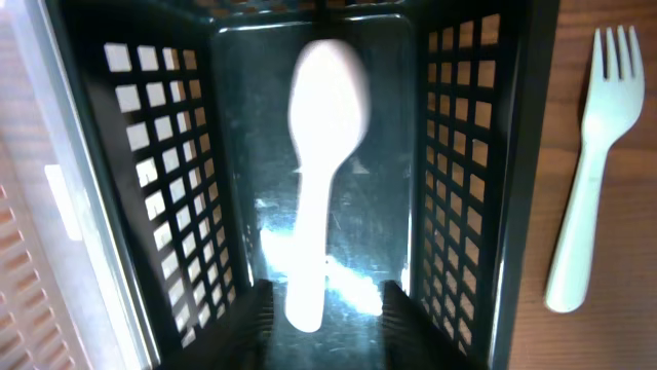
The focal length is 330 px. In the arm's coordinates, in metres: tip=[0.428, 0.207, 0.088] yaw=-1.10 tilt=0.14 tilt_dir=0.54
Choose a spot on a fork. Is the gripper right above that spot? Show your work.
Fork: at (614, 99)
Spot straight below the gripper: (328, 198)
Gap right in the image: about 0.138 m
Gap up in the image: about 0.054 m
Image right, in the arm's axes = (cos(yaw), sin(yaw)) = (cos(-1.10), sin(-1.10)) = (0.454, -0.891)
Image up, in the arm's axes = (-sin(yaw), cos(yaw)) = (0.891, 0.454)
Move = gap right * image right + gap up * image up = 0.138 * (0.454, -0.891) + 0.054 * (0.891, 0.454) = (0.111, -0.098) m
Target = tip + move = (0.428, 0.207) + (0.111, -0.098) = (0.539, 0.109) m
Length of the move = sqrt(0.111^2 + (-0.098)^2) = 0.148 m
Lined up (within 0.02 m)? 0.148 >= 0.02, so no
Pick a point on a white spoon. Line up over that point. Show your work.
White spoon: at (330, 93)
Spot straight below the gripper: (328, 198)
Gap right in the image: about 0.001 m
Gap up in the image: about 0.057 m
Image right, in the arm's axes = (cos(yaw), sin(yaw)) = (cos(-1.10), sin(-1.10)) = (0.454, -0.891)
Image up, in the arm's axes = (-sin(yaw), cos(yaw)) = (0.891, 0.454)
Move = gap right * image right + gap up * image up = 0.001 * (0.454, -0.891) + 0.057 * (0.891, 0.454) = (0.051, 0.025) m
Target = tip + move = (0.428, 0.207) + (0.051, 0.025) = (0.479, 0.232) m
Length of the move = sqrt(0.051^2 + 0.025^2) = 0.057 m
Already lined up (within 0.02 m)? 0.057 >= 0.02, so no
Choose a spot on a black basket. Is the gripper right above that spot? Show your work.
Black basket: at (179, 66)
Spot straight below the gripper: (328, 198)
Gap right in the image: about -0.060 m
Gap up in the image: about 0.068 m
Image right, in the arm's axes = (cos(yaw), sin(yaw)) = (cos(-1.10), sin(-1.10)) = (0.454, -0.891)
Image up, in the arm's axes = (-sin(yaw), cos(yaw)) = (0.891, 0.454)
Move = gap right * image right + gap up * image up = -0.060 * (0.454, -0.891) + 0.068 * (0.891, 0.454) = (0.033, 0.084) m
Target = tip + move = (0.428, 0.207) + (0.033, 0.084) = (0.461, 0.291) m
Length of the move = sqrt(0.033^2 + 0.084^2) = 0.090 m
Lined up (within 0.02 m)? 0.090 >= 0.02, so no
